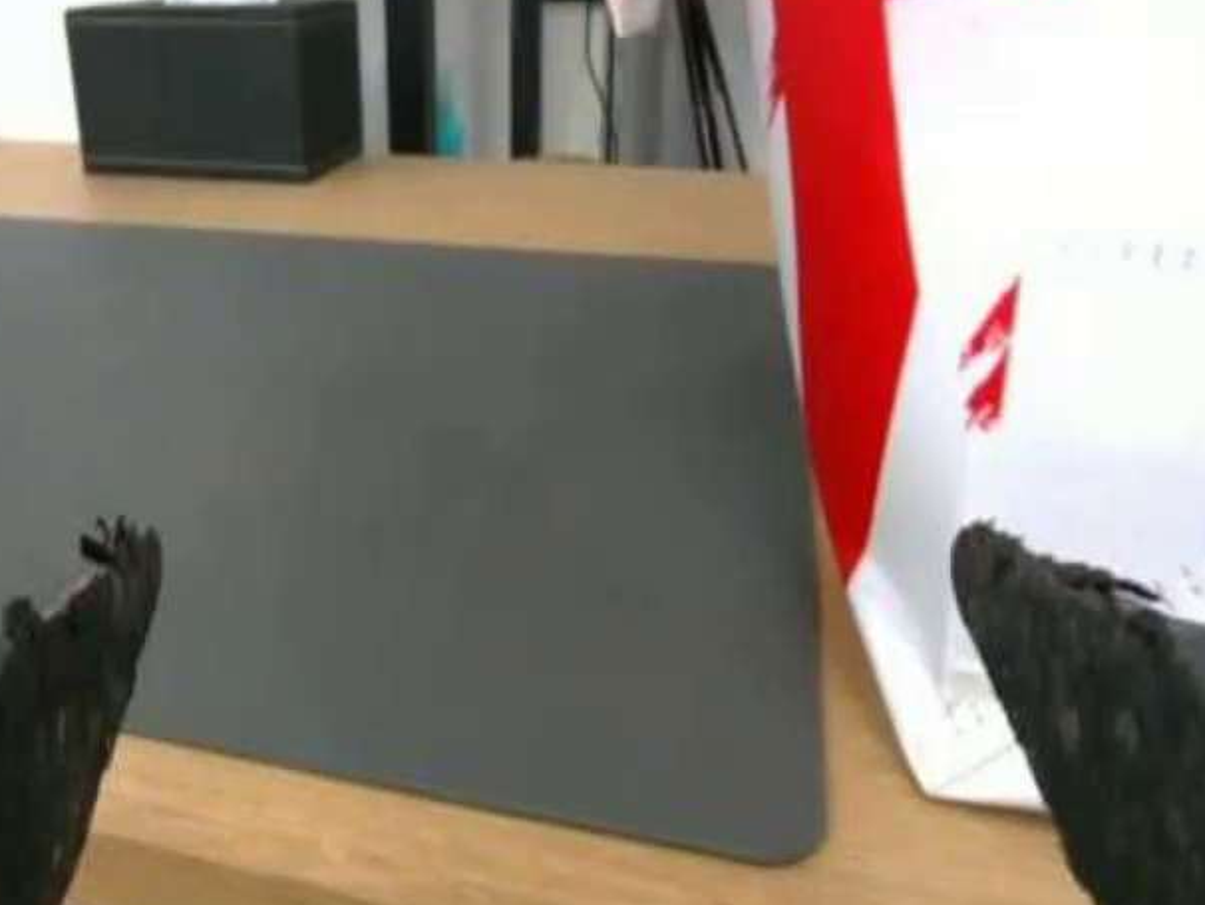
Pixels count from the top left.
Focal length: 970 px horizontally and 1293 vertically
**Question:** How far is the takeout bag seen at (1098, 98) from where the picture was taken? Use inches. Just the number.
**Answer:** 7.7

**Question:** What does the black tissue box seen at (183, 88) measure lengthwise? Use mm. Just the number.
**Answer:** 227

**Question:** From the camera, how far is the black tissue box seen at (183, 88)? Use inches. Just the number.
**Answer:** 29.8

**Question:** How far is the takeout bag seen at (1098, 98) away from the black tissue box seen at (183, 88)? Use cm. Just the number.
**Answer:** 69.8

